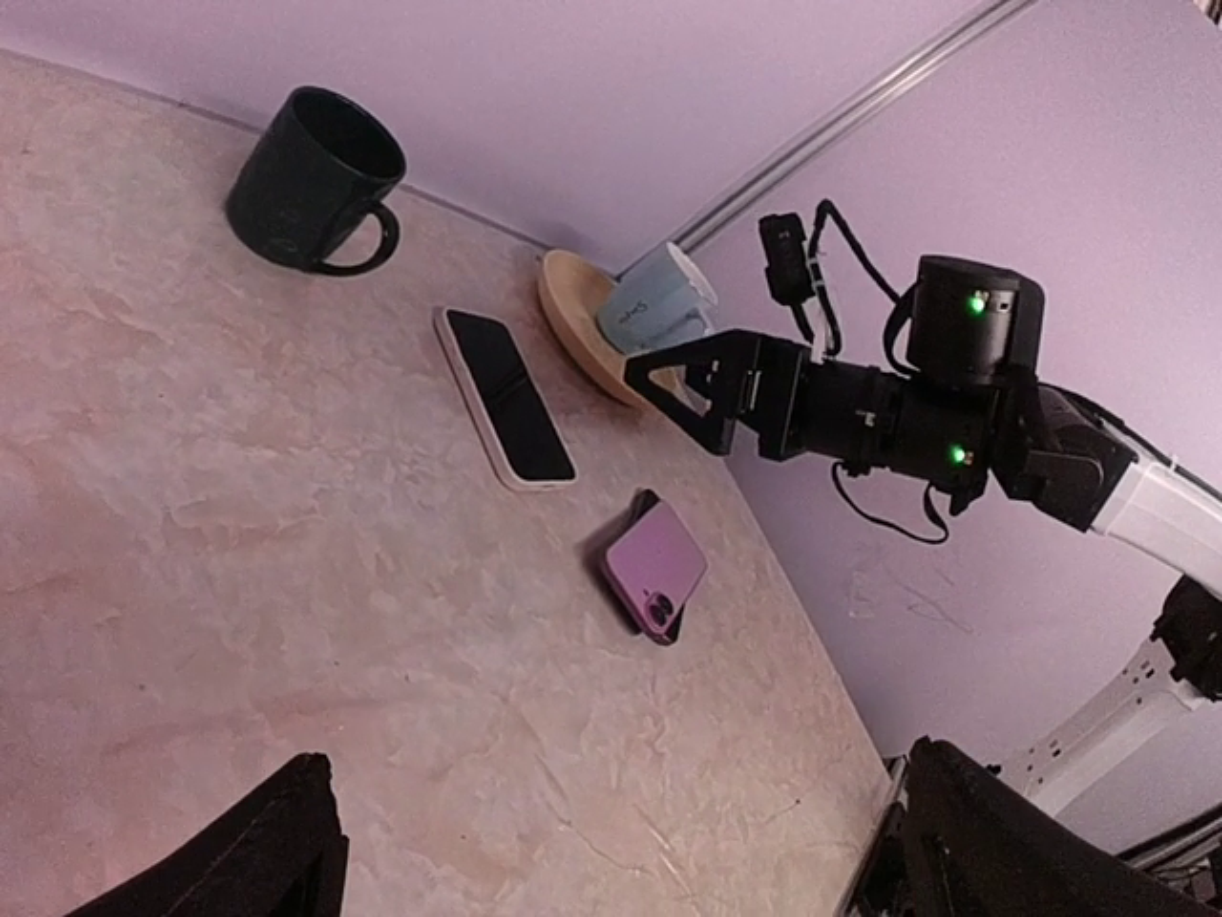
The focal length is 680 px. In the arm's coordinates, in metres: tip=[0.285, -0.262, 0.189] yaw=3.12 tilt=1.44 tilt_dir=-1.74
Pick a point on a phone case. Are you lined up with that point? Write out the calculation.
Phone case: at (451, 352)
Spot straight below the gripper: (229, 900)
Error right in the image ≈ 0.012 m
Error up in the image ≈ 0.368 m
Image right, in the arm's axes = (cos(yaw), sin(yaw)) = (cos(3.12), sin(3.12)) = (-1.000, 0.022)
Image up, in the arm's axes = (-sin(yaw), cos(yaw)) = (-0.022, -1.000)
Move = error right * image right + error up * image up = 0.012 * (-1.000, 0.022) + 0.368 * (-0.022, -1.000) = (-0.020, -0.368) m
Target = tip + move = (0.285, -0.262) + (-0.020, -0.368) = (0.265, -0.630) m
Distance to move = sqrt((-0.020)^2 + (-0.368)^2) = 0.369 m
Lined up (within 0.02 m)? 0.369 >= 0.02, so no
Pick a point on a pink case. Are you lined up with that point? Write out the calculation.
Pink case: at (655, 564)
Spot straight below the gripper: (229, 900)
Error right in the image ≈ 0.215 m
Error up in the image ≈ 0.301 m
Image right, in the arm's axes = (cos(yaw), sin(yaw)) = (cos(3.12), sin(3.12)) = (-1.000, 0.022)
Image up, in the arm's axes = (-sin(yaw), cos(yaw)) = (-0.022, -1.000)
Move = error right * image right + error up * image up = 0.215 * (-1.000, 0.022) + 0.301 * (-0.022, -1.000) = (-0.222, -0.296) m
Target = tip + move = (0.285, -0.262) + (-0.222, -0.296) = (0.063, -0.558) m
Distance to move = sqrt((-0.222)^2 + (-0.296)^2) = 0.370 m
Lined up (within 0.02 m)? 0.370 >= 0.02, so no
